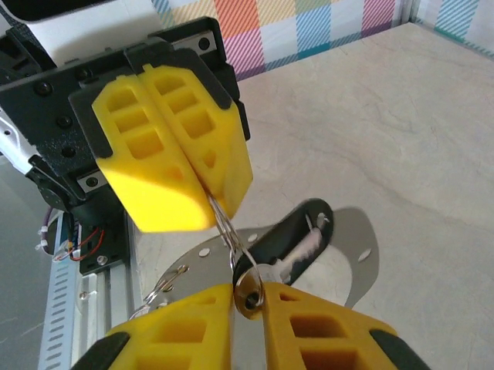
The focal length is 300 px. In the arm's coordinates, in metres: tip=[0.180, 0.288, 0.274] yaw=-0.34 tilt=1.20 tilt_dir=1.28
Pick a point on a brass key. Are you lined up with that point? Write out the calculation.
Brass key: at (250, 287)
Where the gripper would land if lowered vertically: (248, 300)
Error right in the image: about 0.002 m
Error up in the image: about 0.002 m
Image right, in the arm's axes = (cos(yaw), sin(yaw)) = (cos(-0.34), sin(-0.34)) = (0.943, -0.333)
Image up, in the arm's axes = (-sin(yaw), cos(yaw)) = (0.333, 0.943)
Move = error right * image right + error up * image up = 0.002 * (0.943, -0.333) + 0.002 * (0.333, 0.943) = (0.003, 0.001) m
Goal = tip + move = (0.180, 0.288) + (0.003, 0.001) = (0.183, 0.289) m
Distance to move = sqrt(0.003^2 + 0.001^2) = 0.003 m
Lined up (within 0.02 m)? 0.003 < 0.02, so yes
